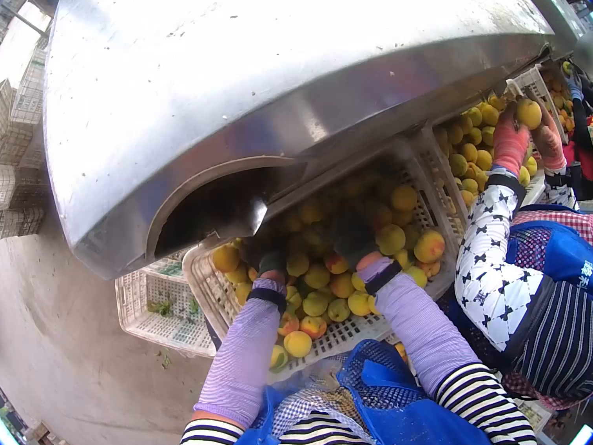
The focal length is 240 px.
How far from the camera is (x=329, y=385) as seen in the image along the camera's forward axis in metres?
0.311

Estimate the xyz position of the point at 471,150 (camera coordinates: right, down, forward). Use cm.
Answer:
(57.9, -23.6, 61.1)

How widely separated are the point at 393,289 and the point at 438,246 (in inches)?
7.26

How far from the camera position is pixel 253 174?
0.326 m

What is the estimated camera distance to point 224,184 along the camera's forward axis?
0.327 m

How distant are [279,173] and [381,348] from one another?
1.242 feet

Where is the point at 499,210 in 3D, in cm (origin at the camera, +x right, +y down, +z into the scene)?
(32.0, -1.8, 27.6)

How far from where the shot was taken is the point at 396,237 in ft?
1.567

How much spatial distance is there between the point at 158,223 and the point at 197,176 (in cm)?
4.3

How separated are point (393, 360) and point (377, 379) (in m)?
0.112

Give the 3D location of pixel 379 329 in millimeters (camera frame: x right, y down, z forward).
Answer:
(175, 224, 447)

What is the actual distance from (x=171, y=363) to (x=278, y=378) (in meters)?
1.569

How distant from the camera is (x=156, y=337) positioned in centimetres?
91.2

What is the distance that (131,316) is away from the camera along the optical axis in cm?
95.4

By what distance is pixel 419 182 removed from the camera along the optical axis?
470 mm

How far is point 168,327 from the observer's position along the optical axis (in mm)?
1028

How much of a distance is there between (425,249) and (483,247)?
18.1cm

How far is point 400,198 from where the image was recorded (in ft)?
1.642
